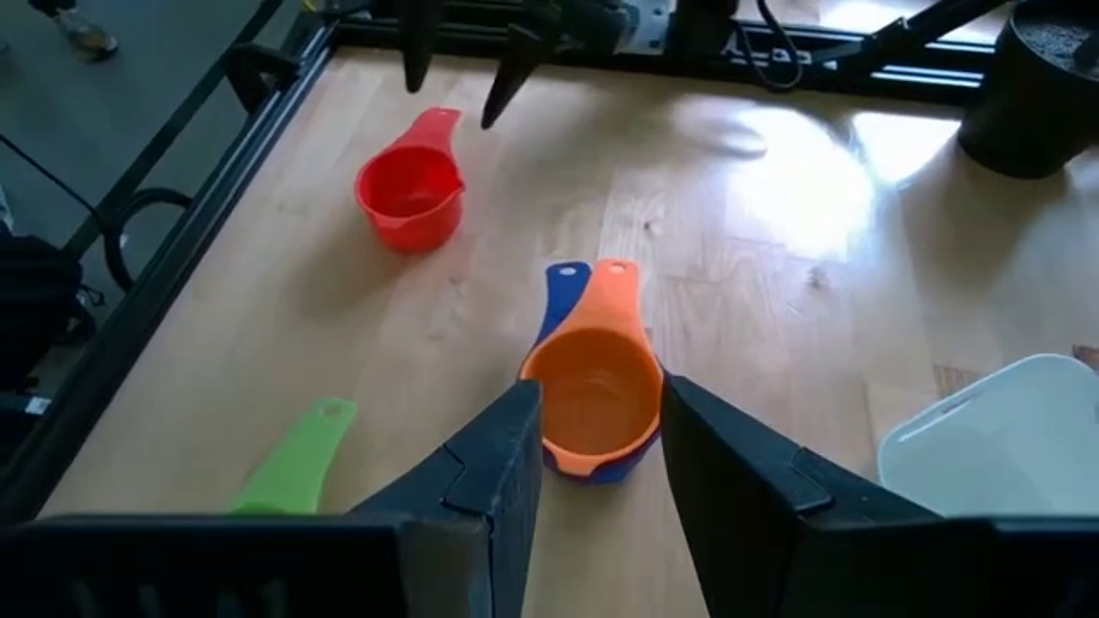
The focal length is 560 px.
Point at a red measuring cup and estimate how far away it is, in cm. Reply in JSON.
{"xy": [409, 186], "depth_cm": 43.3}
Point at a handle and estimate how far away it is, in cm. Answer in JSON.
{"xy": [284, 486], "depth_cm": 29.8}
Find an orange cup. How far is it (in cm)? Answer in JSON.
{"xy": [593, 366], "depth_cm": 31.2}
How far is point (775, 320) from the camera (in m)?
0.386
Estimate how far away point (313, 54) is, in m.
0.538
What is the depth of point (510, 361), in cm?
37.2
